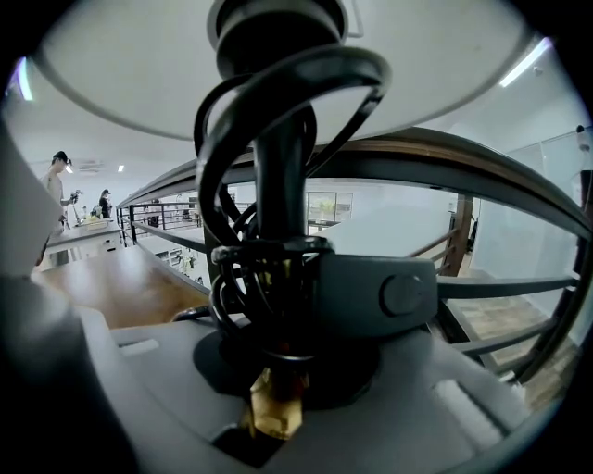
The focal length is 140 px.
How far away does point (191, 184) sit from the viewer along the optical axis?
0.293 m

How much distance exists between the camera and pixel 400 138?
132mm

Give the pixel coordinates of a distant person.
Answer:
[60,177]

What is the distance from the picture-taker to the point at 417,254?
1.328m

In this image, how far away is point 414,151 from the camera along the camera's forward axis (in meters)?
0.130

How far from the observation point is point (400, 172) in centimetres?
15.1
